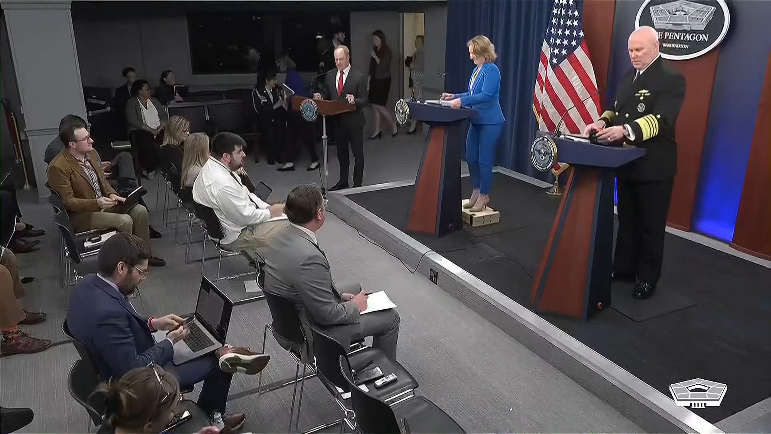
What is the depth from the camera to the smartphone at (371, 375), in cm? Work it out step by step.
Opposite edges: (354, 380), (382, 372)
Real size parallel to the image plane ≈ 13.6 cm
Apparent size = √((382 − 354)² + (380 − 372)²) = 29 px
Focal length ≈ 570 px
Depth = focal length × real size ÷ apparent size = 570 × 13.6 ÷ 29 = 267.3 cm
